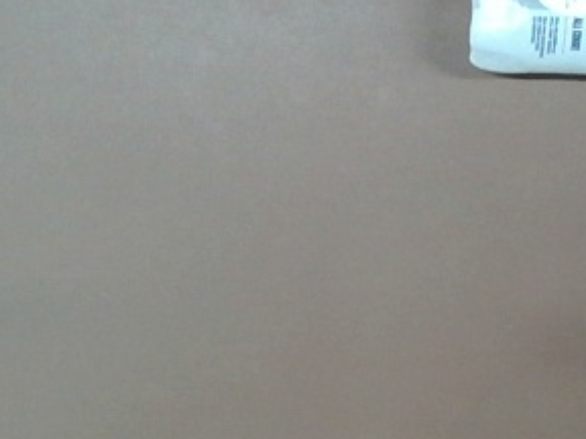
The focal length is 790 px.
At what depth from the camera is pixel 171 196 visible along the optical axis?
2.220 feet

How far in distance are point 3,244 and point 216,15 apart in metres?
0.27

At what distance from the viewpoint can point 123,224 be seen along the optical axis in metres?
0.69

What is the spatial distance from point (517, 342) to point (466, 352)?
4.3cm

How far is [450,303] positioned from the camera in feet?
2.08

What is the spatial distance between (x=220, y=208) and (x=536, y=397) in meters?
0.30

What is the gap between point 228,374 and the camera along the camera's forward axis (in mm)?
690

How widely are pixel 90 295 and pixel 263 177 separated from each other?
0.19m

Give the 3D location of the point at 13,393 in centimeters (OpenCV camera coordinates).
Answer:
(-24.5, 15.5, 74.0)

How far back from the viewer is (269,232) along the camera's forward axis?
26.06 inches

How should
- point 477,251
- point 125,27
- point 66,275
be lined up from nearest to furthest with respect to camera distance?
point 477,251, point 125,27, point 66,275

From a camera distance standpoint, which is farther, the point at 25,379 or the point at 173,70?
the point at 25,379

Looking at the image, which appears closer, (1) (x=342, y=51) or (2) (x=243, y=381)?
(1) (x=342, y=51)

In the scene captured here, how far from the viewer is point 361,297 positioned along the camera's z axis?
0.65 m

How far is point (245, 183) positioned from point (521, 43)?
252 mm

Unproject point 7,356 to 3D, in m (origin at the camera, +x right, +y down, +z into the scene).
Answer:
(-0.248, 0.122, 0.736)

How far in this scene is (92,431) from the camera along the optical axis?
2.391 ft

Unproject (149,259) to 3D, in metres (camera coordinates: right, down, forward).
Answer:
(-0.118, 0.034, 0.690)

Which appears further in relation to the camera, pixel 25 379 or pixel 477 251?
pixel 25 379

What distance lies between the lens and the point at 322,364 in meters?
0.67

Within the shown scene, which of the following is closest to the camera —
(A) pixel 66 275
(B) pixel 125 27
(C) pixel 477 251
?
(C) pixel 477 251

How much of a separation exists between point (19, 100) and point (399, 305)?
35.6cm

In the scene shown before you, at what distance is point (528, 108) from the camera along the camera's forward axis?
59.9cm
